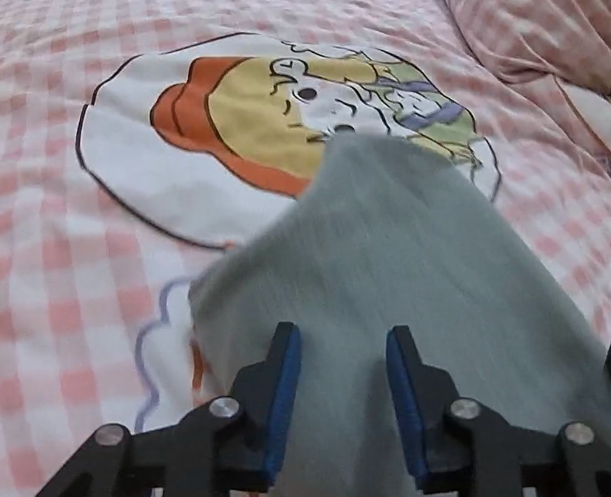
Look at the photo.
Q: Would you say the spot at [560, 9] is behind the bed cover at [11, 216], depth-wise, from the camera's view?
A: Yes
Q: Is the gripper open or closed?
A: The gripper is open.
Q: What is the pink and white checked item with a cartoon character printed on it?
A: It is a piece of fabric that looks like bedding.
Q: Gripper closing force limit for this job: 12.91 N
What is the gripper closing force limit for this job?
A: 12.91 N
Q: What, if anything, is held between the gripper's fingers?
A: Nothing appears to be held
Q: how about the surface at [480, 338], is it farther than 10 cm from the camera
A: Yes
